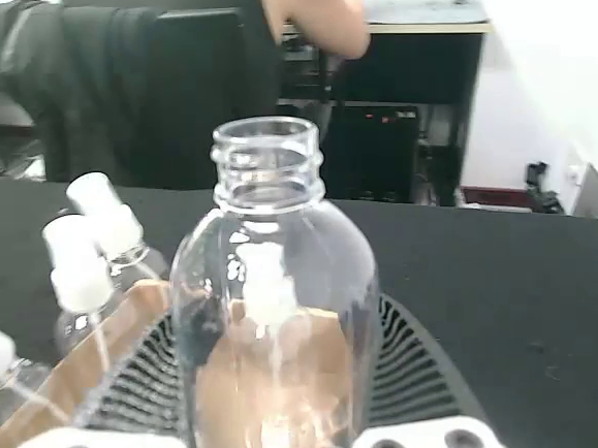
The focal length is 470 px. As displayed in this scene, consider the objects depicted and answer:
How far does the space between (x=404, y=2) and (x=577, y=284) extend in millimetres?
1439

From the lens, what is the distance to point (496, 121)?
1.635 meters

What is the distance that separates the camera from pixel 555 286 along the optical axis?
1.140ft

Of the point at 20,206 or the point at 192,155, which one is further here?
the point at 192,155

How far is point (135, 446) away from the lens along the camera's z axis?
3.00 inches

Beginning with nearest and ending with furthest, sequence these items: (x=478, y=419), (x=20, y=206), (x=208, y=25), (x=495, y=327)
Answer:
(x=478, y=419), (x=495, y=327), (x=20, y=206), (x=208, y=25)

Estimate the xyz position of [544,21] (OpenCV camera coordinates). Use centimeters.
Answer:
(74.1, -61.2, 139.9)

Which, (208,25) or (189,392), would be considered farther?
(208,25)

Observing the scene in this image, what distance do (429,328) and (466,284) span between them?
0.056m

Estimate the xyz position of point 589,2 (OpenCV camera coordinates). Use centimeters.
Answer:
(76.5, -58.4, 121.6)

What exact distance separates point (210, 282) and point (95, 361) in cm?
16.3

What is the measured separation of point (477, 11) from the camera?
4.702ft

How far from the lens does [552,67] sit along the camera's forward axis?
1.444 m

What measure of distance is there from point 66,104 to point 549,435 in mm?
686

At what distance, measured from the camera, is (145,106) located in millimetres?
676

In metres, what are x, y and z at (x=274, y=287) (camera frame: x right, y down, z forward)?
(-0.005, 0.013, 0.093)

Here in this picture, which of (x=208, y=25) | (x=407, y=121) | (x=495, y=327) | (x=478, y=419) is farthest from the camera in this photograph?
(x=407, y=121)

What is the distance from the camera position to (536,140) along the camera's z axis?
1.588 m

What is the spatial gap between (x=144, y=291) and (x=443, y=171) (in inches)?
65.04

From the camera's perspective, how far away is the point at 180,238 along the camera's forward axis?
0.419m

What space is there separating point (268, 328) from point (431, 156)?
1.772 metres

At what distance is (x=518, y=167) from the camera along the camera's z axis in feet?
5.506
